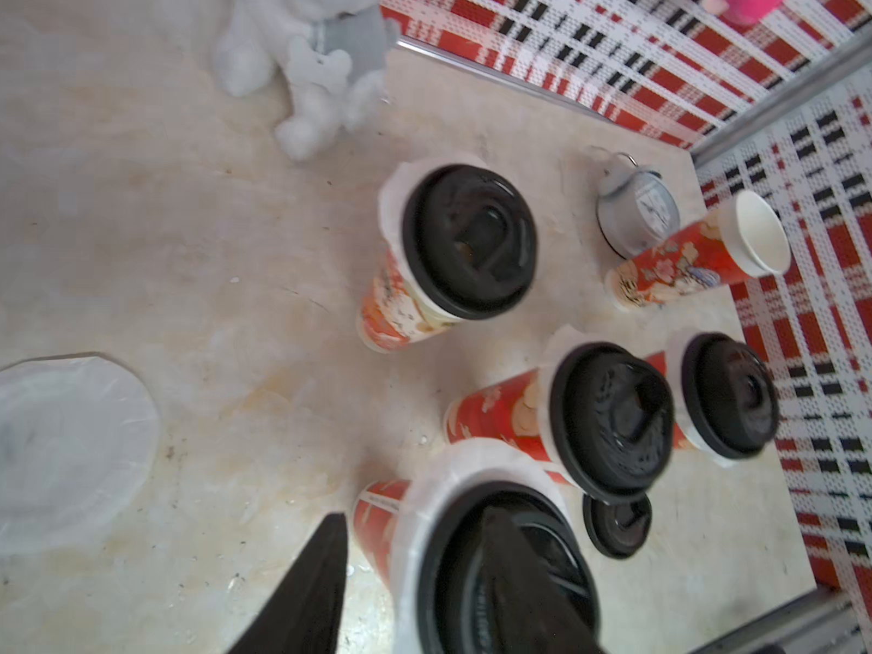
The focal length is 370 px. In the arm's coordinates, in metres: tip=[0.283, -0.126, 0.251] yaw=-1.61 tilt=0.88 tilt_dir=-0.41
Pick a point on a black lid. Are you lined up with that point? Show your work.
Black lid: pixel (471, 241)
Where the gripper would land if it went straight down: (297, 480)
Gap right in the image ≈ 0.057 m
Gap up in the image ≈ 0.121 m
Image right, in the arm's axes = (cos(yaw), sin(yaw)) = (cos(-1.61), sin(-1.61)) = (-0.039, -0.999)
Image up, in the arm's axes = (-sin(yaw), cos(yaw)) = (0.999, -0.039)
Move = gap right * image right + gap up * image up = 0.057 * (-0.039, -0.999) + 0.121 * (0.999, -0.039) = (0.119, -0.062) m
New position = tip + move = (0.283, -0.126) + (0.119, -0.062) = (0.402, -0.188) m
Length of the move = sqrt(0.119^2 + (-0.062)^2) = 0.134 m
Lined up (within 0.02 m)? 0.134 >= 0.02, so no
